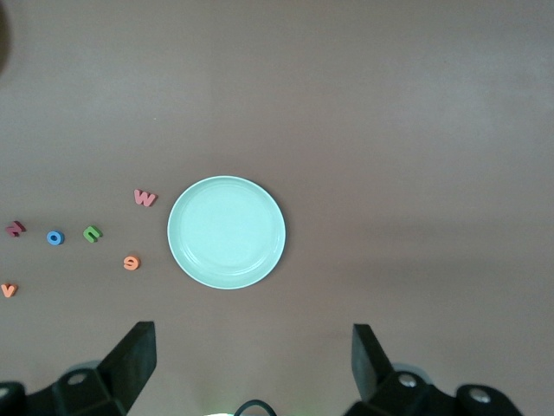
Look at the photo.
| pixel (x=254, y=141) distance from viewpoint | 56.0 centimetres |
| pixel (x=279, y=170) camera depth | 56.9 centimetres |
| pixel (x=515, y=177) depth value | 56.9 centimetres |
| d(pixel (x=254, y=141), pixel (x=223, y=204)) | 11.9 centimetres |
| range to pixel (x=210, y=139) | 56.0 centimetres |
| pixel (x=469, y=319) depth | 62.2 centimetres |
